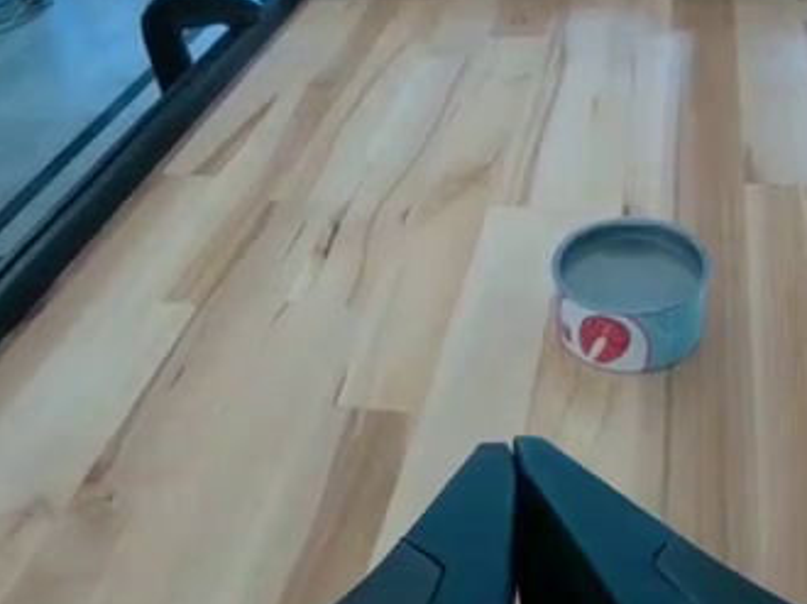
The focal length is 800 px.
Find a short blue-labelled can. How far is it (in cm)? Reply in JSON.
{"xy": [629, 294], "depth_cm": 33.2}
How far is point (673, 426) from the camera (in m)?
0.310
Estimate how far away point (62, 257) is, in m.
0.441
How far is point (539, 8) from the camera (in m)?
0.613
